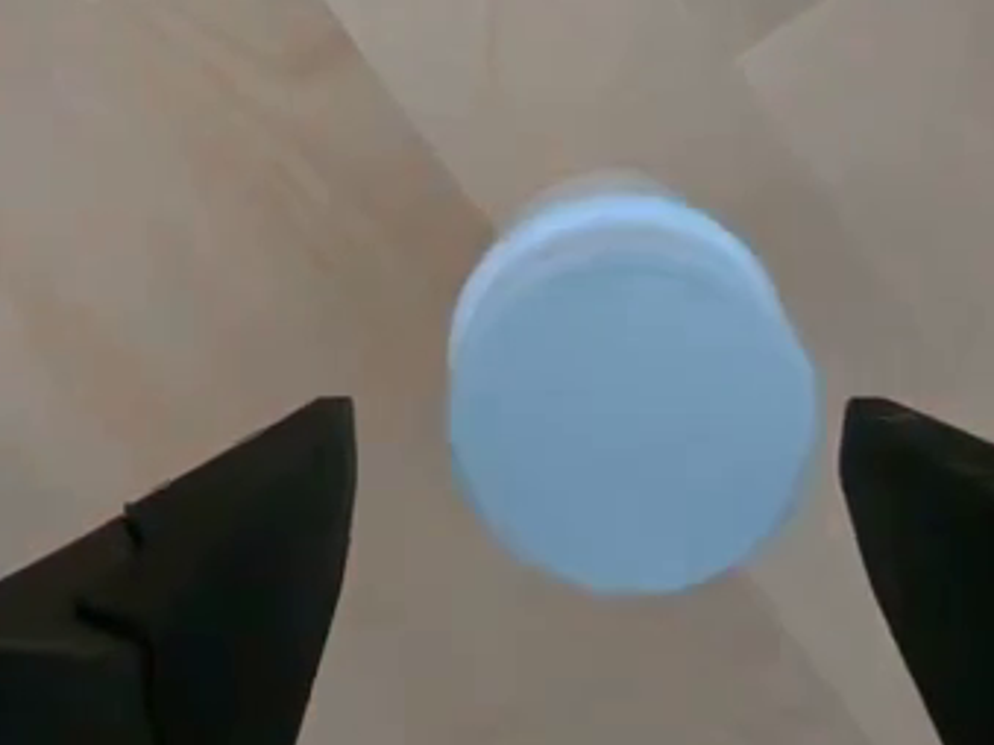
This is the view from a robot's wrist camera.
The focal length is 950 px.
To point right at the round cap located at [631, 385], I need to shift 2 mm to the right and 14 mm up.
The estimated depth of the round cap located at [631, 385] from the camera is 90 mm.
